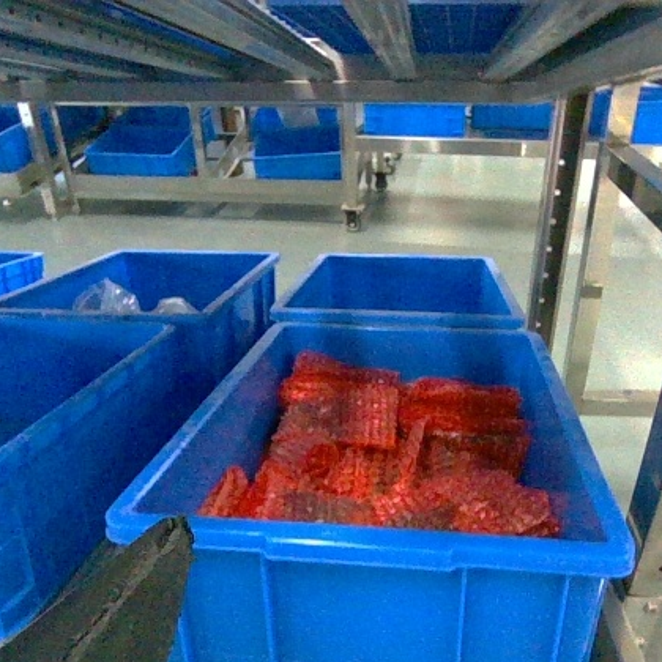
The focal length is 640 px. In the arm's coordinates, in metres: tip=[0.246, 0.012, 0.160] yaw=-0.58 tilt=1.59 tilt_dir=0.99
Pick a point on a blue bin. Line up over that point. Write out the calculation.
Blue bin: at (301, 610)
Where the gripper would land: below the image
Error right in the image ≈ -0.069 m
Error up in the image ≈ 0.233 m
Image right, in the arm's axes = (cos(yaw), sin(yaw)) = (cos(-0.58), sin(-0.58)) = (0.836, -0.548)
Image up, in the arm's axes = (-sin(yaw), cos(yaw)) = (0.548, 0.836)
Move = error right · image right + error up · image up = -0.069 · (0.836, -0.548) + 0.233 · (0.548, 0.836) = (0.070, 0.233) m
New position = tip + move = (0.246, 0.012) + (0.070, 0.233) = (0.316, 0.245) m
Distance to move = √(0.070² + 0.233²) = 0.243 m
Lined up before moving (within 0.02 m)? 0.243 ≥ 0.02, so no
